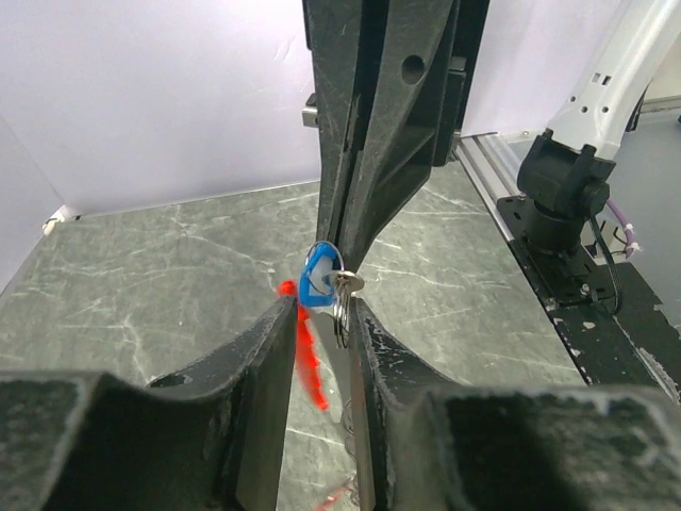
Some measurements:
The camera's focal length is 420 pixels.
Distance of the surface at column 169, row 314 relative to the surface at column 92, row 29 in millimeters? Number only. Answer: 415
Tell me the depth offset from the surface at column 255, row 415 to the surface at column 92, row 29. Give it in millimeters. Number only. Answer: 501
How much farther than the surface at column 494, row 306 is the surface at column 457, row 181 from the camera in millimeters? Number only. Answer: 180
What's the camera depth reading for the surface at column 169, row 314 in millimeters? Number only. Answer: 535
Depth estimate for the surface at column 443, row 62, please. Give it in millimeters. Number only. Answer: 157
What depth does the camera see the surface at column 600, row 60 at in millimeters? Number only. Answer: 395
